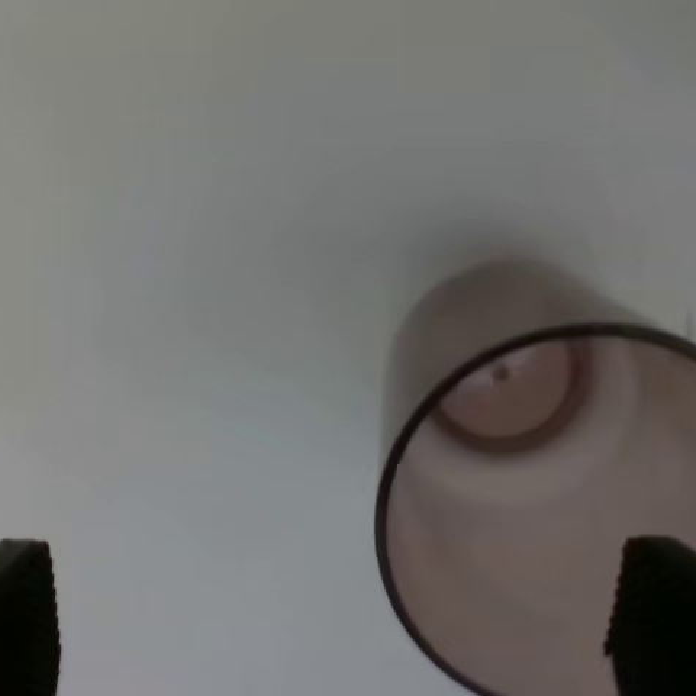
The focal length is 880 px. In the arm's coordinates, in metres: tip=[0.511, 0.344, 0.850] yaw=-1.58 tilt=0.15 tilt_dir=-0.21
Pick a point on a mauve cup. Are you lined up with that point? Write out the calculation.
Mauve cup: pixel (560, 428)
Spot straight below the gripper: (310, 341)
Offset right in the image ≈ 0.071 m
Offset up in the image ≈ -0.025 m
Image right, in the arm's axes = (cos(yaw), sin(yaw)) = (cos(-1.58), sin(-1.58)) = (-0.009, -1.000)
Image up, in the arm's axes = (-sin(yaw), cos(yaw)) = (1.000, -0.009)
Move = offset right × image right + offset up × image up = 0.071 × (-0.009, -1.000) + (-0.025) × (1.000, -0.009) = (-0.026, -0.071) m
Goal = tip + move = (0.511, 0.344) + (-0.026, -0.071) = (0.485, 0.273) m
Distance to move = √((-0.026)² + (-0.071)²) = 0.076 m
Lined up (within 0.02 m)? 0.076 ≥ 0.02, so no
